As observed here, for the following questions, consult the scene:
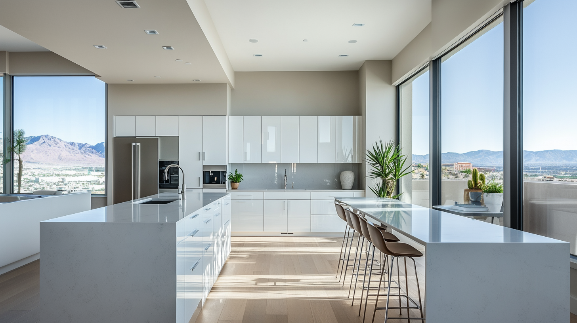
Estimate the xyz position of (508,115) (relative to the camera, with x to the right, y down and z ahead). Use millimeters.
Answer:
(1980, -412, 3094)

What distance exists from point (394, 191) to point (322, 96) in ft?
7.57

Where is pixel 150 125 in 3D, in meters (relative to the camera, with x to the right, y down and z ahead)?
(-2.52, -0.66, 6.29)

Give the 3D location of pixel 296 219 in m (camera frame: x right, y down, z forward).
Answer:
(0.15, 1.04, 6.22)

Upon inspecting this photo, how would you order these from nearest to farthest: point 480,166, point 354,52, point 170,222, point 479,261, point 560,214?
point 479,261
point 170,222
point 560,214
point 480,166
point 354,52

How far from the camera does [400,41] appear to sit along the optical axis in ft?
17.1

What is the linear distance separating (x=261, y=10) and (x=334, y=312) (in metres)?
3.45

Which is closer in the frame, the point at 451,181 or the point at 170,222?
the point at 170,222

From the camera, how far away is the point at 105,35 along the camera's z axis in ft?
12.6

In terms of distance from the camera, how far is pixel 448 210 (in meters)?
3.67

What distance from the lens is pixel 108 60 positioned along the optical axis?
4.82m

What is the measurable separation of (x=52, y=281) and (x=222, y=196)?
218 centimetres

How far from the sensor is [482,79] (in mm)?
3635

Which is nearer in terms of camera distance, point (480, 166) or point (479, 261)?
point (479, 261)

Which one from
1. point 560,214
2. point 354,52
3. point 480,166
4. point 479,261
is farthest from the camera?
point 354,52

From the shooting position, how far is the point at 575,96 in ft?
8.29

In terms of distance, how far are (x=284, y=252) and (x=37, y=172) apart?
16.9ft

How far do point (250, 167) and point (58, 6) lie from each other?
430cm

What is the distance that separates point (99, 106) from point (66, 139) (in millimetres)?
901

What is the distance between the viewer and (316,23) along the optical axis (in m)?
4.52

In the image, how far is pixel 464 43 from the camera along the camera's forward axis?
3936 mm

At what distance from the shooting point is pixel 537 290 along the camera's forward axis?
6.15ft

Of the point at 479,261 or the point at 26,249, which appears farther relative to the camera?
the point at 26,249
